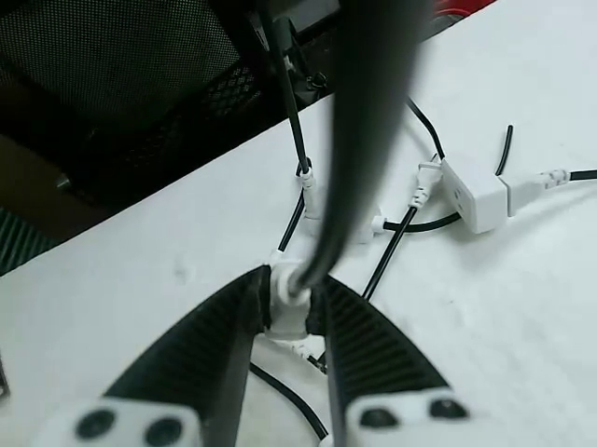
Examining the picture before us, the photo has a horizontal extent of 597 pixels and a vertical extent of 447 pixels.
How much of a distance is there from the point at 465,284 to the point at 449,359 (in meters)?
0.045

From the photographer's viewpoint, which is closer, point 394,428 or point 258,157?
point 394,428

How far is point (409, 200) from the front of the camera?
0.298 meters

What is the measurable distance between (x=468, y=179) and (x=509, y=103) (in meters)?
0.105

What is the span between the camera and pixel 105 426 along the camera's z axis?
2.81 inches

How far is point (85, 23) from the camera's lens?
504mm

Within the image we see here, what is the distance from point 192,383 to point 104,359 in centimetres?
29.5

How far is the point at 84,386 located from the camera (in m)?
0.331

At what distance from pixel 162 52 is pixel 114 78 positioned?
0.075 meters

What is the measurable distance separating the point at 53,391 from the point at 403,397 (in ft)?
1.167

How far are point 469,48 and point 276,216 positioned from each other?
8.63 inches

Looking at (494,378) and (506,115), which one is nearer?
(494,378)

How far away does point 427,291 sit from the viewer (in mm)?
252

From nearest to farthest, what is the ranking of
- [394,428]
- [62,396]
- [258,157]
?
1. [394,428]
2. [62,396]
3. [258,157]

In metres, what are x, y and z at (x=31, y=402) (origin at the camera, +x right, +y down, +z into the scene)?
(-0.216, 0.153, 0.348)

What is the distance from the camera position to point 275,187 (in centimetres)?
36.8

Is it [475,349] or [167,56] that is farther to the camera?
[167,56]

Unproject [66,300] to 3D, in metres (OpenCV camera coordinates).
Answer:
(-0.217, 0.080, 0.408)

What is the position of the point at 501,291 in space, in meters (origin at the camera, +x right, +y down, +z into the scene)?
(0.115, 0.041, 0.235)

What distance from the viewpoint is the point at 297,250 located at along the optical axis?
315mm

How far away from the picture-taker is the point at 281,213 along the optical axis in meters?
0.346

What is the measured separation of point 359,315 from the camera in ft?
0.360

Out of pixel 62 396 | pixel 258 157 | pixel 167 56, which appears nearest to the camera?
pixel 62 396
